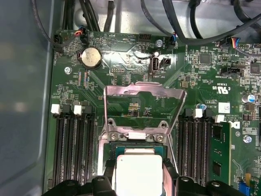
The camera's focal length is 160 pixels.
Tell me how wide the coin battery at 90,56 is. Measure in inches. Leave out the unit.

0.9

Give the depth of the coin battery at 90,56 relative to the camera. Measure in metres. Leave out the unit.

0.164

